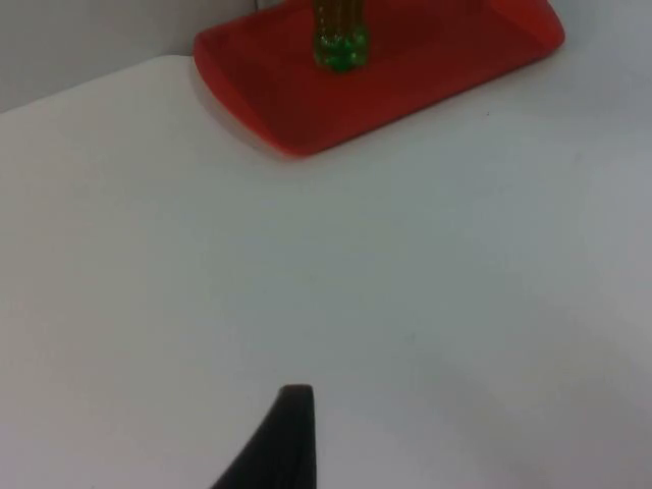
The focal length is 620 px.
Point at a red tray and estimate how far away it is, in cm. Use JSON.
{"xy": [435, 48], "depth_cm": 70.5}
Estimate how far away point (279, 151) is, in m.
0.617
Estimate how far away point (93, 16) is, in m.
0.666
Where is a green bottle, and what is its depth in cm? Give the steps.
Pixel: (340, 33)
Opposite edges: (314, 36), (367, 35)
Size in pixels = √((367 − 314)² + (36 − 35)²) = 53 px
Physical size ≈ 5.7 cm
Depth = focal length × physical size / size in pixels = 620 × 5.7 / 53 = 66.7 cm
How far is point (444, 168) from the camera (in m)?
0.585
